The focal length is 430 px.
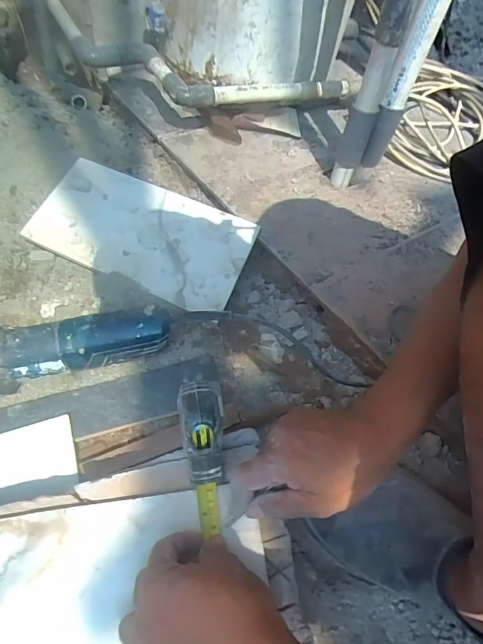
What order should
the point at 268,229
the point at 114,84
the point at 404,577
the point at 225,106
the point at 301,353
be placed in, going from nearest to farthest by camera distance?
the point at 404,577 < the point at 301,353 < the point at 268,229 < the point at 225,106 < the point at 114,84

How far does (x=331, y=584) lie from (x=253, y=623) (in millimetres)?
213

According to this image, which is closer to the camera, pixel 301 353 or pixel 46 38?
pixel 301 353

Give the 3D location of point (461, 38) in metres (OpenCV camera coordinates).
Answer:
(0.567, -0.731, 1.113)

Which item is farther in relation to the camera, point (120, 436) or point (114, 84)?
point (114, 84)

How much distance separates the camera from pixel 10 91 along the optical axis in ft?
2.312

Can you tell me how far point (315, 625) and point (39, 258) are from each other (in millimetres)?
546

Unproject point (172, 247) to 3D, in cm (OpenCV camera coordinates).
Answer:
(-9.5, -10.2, 59.0)

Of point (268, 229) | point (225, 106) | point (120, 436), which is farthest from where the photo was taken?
point (225, 106)

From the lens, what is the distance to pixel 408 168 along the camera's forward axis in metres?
0.783

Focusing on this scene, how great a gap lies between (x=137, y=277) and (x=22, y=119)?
0.355 meters

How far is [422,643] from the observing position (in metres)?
0.406

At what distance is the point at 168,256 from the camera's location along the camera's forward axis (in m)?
0.581

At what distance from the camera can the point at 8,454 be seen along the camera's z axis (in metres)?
0.448

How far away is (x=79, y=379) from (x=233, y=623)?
34.3cm

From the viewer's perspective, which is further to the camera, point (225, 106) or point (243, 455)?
point (225, 106)

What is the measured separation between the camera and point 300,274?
58.4cm

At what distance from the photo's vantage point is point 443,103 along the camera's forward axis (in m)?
0.899

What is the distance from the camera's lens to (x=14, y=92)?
2.315ft

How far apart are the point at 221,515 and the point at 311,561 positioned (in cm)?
13.2

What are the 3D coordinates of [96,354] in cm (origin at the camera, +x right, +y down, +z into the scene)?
(-15.7, 3.5, 47.0)

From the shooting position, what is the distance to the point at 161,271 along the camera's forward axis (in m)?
0.572

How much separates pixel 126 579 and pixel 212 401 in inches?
5.95
